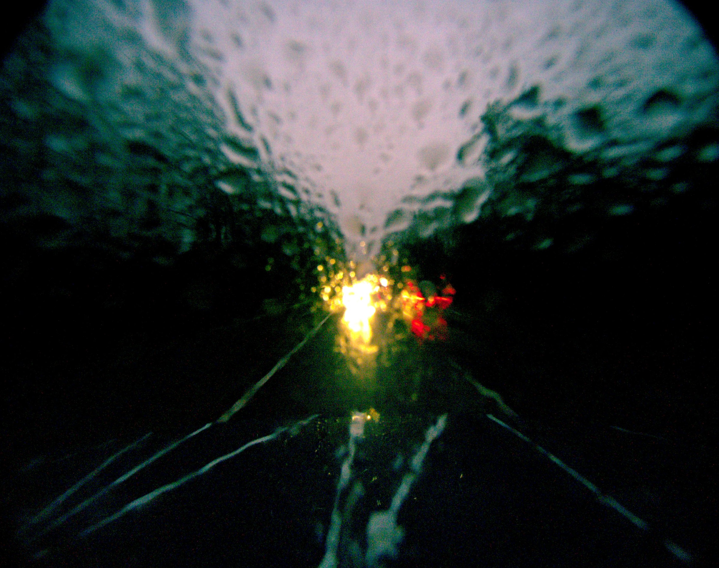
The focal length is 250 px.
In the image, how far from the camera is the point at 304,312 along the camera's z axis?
15.7 metres

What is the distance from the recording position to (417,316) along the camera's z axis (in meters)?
12.6

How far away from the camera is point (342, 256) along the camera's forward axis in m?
74.3

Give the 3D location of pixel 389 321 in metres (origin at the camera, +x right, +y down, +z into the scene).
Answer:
(1.25, 1.54, 11.23)

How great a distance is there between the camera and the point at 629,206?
50.4 feet

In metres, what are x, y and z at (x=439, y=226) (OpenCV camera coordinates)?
(20.72, -15.93, 66.40)

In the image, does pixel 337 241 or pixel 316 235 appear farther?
pixel 316 235

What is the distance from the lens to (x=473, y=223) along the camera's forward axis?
117 ft

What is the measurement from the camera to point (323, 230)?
65877mm

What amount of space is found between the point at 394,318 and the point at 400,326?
1.68 m

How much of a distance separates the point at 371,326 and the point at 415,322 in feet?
6.98

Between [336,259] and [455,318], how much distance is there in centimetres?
6936

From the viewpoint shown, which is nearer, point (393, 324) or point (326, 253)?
point (393, 324)

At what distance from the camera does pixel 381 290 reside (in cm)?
4313

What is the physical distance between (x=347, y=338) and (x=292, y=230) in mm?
28632

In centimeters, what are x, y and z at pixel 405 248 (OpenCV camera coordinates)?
(1241, -1063, 6953)

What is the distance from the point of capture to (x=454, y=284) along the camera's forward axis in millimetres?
34043

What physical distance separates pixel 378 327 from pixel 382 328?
253 mm

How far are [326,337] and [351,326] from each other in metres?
1.76

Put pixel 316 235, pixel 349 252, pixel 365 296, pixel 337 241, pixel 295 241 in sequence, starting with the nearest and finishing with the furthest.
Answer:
pixel 365 296 → pixel 295 241 → pixel 337 241 → pixel 316 235 → pixel 349 252

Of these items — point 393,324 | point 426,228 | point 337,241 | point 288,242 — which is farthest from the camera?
point 426,228

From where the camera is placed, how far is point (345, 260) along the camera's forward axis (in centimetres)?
7442

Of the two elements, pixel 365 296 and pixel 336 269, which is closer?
pixel 365 296
